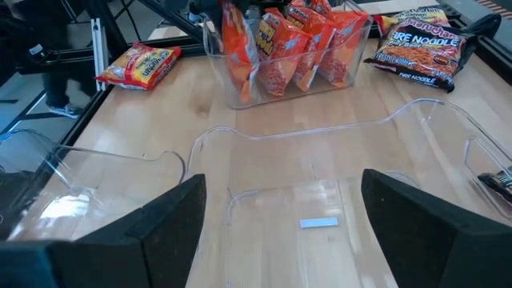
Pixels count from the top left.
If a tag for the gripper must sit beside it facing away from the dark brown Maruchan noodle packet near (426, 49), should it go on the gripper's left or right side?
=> left
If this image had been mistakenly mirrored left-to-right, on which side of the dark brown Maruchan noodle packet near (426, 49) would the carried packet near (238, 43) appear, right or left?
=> right
